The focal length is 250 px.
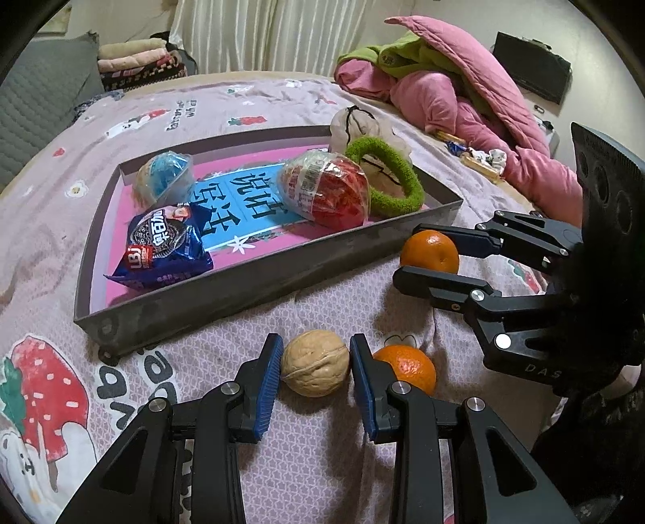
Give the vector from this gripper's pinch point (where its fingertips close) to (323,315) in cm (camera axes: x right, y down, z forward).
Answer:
(0.3, -1.2, 1.5)

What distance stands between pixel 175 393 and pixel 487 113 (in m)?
0.89

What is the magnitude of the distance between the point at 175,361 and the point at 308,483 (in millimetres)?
91

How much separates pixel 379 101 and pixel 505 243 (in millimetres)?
893

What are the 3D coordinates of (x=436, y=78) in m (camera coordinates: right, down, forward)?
(0.329, -0.550, 0.469)

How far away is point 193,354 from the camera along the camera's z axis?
116mm

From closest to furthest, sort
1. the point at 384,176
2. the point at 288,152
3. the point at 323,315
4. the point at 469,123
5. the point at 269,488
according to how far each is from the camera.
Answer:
the point at 269,488, the point at 323,315, the point at 384,176, the point at 288,152, the point at 469,123

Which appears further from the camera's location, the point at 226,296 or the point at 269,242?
the point at 269,242

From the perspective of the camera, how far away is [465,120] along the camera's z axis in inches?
19.25

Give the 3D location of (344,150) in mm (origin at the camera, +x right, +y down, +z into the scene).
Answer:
(23, -114, 204)

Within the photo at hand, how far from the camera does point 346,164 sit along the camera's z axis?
167 millimetres

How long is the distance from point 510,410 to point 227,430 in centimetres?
17.1

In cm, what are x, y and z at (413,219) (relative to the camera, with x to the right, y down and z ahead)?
(7.0, -4.2, 17.0)

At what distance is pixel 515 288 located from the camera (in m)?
0.18

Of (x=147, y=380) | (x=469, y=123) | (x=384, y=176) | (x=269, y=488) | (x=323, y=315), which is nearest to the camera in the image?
(x=269, y=488)

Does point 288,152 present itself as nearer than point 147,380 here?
No

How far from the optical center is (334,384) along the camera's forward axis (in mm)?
104

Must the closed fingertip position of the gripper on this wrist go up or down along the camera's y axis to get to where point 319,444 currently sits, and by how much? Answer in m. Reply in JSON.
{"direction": "down", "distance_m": 0.046}

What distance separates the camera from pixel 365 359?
0.321 ft

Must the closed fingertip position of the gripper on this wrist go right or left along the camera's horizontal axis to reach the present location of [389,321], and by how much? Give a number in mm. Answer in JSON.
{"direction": "right", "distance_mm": 45}

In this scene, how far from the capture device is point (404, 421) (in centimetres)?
6.4

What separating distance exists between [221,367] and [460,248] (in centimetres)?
16.2

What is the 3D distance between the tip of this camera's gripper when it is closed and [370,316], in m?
0.04

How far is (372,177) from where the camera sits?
21.6 cm

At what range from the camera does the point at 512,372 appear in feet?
0.26

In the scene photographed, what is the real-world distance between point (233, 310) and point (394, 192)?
17.5cm

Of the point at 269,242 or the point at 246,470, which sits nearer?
the point at 246,470
